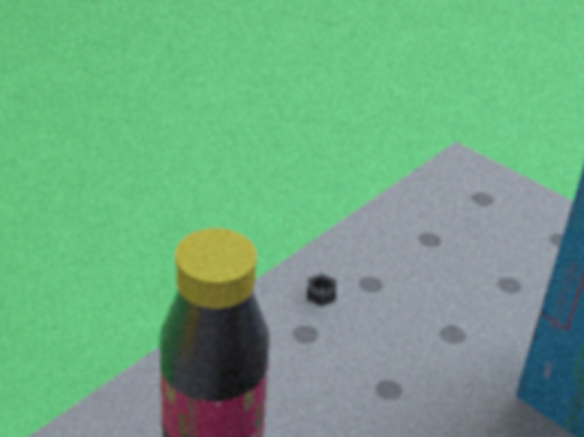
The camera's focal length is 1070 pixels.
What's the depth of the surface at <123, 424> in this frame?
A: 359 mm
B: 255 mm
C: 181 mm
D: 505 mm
D
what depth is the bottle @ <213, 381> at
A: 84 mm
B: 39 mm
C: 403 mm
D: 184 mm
C
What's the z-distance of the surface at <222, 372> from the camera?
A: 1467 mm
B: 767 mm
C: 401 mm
C
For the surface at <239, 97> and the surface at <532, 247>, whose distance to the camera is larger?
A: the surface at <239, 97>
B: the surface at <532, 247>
A
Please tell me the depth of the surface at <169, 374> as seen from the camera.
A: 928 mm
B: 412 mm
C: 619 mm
B
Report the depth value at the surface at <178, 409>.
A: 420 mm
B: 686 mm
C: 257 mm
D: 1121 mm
A
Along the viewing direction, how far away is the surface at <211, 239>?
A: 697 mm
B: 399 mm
B
